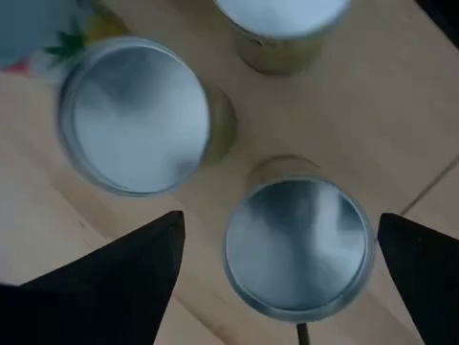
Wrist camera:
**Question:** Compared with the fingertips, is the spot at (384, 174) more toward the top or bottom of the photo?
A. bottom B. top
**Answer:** B

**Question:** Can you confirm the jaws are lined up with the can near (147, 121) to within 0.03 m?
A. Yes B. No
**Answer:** B

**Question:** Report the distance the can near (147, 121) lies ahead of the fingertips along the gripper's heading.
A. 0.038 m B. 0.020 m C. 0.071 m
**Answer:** A

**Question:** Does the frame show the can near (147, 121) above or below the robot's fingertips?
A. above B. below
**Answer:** A

